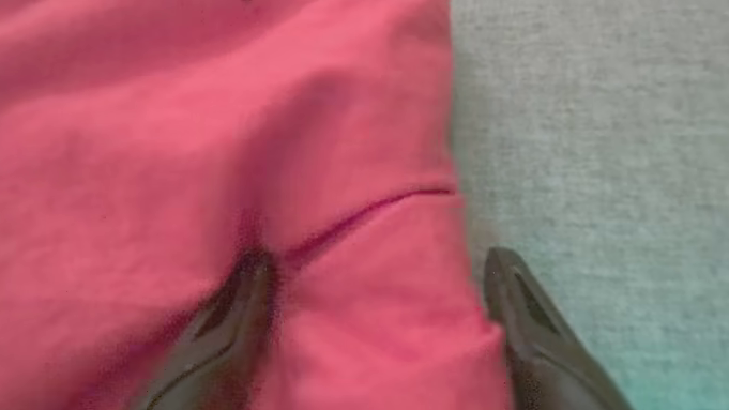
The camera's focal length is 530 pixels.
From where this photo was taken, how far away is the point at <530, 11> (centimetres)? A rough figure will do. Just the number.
13

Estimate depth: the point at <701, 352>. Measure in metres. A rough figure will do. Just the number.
0.08

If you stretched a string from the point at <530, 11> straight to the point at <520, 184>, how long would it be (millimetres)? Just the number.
51

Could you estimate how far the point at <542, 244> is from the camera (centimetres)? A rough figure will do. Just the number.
10

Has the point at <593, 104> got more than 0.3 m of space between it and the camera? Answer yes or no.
No

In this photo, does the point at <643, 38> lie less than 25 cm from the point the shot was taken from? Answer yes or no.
Yes

